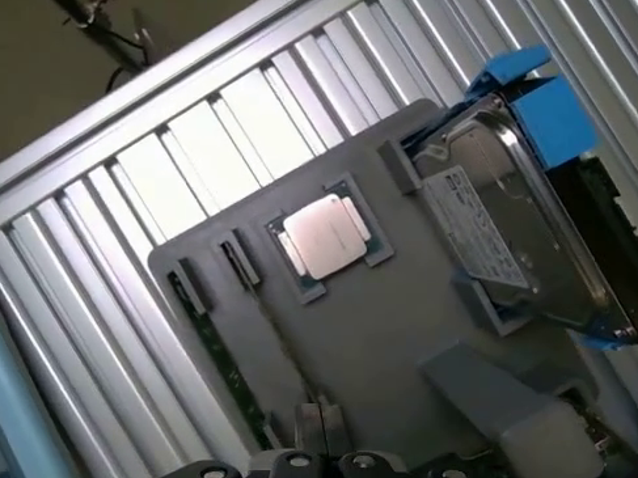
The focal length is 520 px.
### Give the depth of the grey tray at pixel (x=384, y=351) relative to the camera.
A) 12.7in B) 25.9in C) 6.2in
A

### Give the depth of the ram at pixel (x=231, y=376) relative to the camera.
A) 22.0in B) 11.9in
B

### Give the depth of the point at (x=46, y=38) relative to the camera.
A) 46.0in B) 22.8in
A

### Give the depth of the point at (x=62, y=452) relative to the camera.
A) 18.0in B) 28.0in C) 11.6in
C

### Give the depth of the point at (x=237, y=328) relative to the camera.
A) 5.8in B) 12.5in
B

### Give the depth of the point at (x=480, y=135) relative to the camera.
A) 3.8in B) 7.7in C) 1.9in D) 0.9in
B

